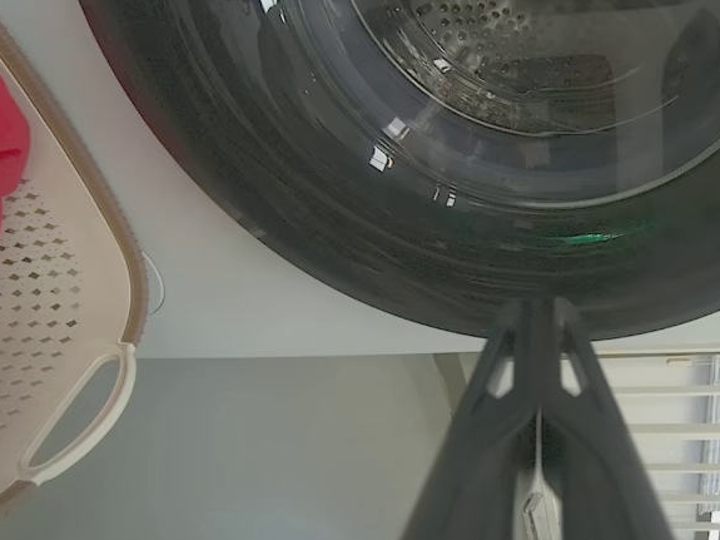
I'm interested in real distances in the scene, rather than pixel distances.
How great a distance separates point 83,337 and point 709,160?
47.7 centimetres

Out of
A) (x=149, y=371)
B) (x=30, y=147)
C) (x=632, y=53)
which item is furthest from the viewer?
(x=149, y=371)

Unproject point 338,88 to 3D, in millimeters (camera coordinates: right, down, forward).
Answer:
(-12, -120, 420)

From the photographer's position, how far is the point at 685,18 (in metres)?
0.323

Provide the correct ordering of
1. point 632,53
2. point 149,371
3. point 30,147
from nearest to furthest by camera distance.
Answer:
point 632,53
point 30,147
point 149,371

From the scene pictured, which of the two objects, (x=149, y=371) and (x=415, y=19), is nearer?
(x=415, y=19)

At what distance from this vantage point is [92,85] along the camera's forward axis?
467 mm

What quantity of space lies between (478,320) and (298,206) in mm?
145

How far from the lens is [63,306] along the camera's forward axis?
0.551m

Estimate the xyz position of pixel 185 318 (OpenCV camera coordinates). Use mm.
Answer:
(-147, 43, 603)

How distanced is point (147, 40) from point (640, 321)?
34.7 centimetres

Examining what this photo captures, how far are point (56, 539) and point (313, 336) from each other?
1.020 feet

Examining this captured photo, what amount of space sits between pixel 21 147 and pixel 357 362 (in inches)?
35.62

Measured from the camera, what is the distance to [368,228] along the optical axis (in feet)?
1.395

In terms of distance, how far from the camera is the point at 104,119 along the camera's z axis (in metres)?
0.482

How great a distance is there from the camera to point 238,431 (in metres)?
0.919

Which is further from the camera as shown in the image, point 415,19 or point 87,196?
point 87,196

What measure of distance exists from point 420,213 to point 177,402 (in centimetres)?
50.7

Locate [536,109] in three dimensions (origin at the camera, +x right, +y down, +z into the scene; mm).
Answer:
(118, -109, 398)

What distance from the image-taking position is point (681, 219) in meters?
0.362

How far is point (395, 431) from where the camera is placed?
1.463 meters

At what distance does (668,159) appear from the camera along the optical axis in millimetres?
361

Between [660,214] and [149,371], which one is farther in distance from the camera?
[149,371]
